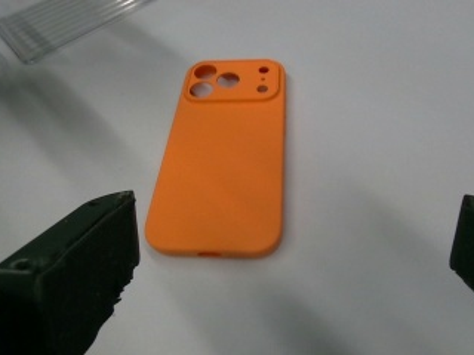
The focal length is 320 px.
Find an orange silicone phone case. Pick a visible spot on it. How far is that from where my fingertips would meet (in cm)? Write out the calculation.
Where the fingertips would meet: at (287, 196), depth: about 11.2 cm
Orange silicone phone case: at (215, 210), depth: about 17.5 cm
Ahead = object depth - fingertip depth = 17.5 - 11.2 = 6.3 cm
Right of the fingertips: about -3.4 cm
Down from the fingertips: about 1.2 cm
Straight-line distance = sqrt(ahead^2 + right^2 + down^2) = sqrt(6.3^2 + (-3.4)^2 + 1.2^2) = 7.3 cm
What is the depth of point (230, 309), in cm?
15.8
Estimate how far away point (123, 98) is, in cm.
24.9
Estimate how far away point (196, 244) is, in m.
0.17
